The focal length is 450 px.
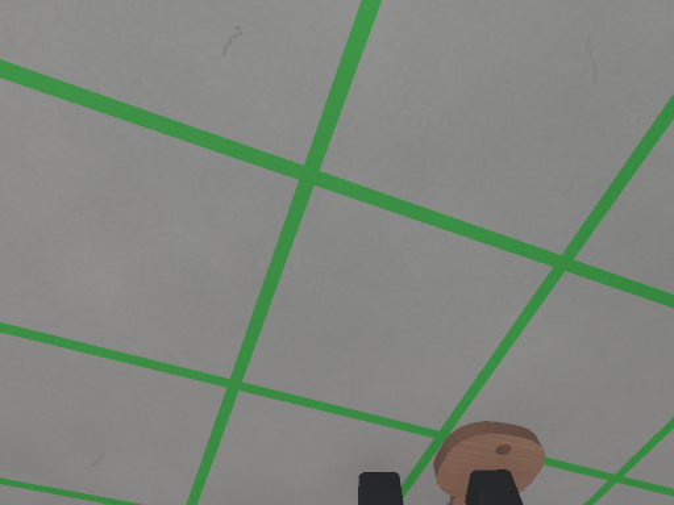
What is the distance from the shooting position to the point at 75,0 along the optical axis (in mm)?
67

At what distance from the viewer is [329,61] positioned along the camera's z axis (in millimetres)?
72

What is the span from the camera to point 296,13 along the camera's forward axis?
0.224 feet

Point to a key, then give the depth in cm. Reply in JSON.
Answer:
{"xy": [487, 454], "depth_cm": 11.3}

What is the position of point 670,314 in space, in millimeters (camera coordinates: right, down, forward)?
(73, 14, 98)

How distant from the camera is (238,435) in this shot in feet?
0.371

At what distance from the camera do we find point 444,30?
2.75 inches

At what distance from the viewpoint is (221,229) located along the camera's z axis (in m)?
0.085

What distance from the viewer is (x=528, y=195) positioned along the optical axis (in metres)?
0.083

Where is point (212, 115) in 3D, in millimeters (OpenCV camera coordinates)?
(-21, -23, 75)

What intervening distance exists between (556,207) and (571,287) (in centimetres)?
2.0

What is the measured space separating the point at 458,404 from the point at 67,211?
0.312 feet

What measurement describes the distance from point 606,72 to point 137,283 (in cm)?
9.3

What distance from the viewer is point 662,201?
8.5 centimetres
